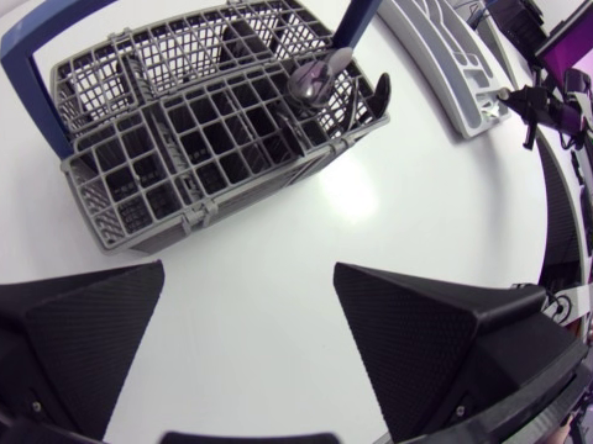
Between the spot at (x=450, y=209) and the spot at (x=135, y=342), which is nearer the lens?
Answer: The spot at (x=135, y=342)
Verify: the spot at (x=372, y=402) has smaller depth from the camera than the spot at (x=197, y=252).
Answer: No
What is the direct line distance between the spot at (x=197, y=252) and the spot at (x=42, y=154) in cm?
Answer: About 20.8 cm
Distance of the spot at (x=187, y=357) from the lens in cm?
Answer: About 23.0 cm
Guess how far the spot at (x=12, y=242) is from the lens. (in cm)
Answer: About 17.8 cm
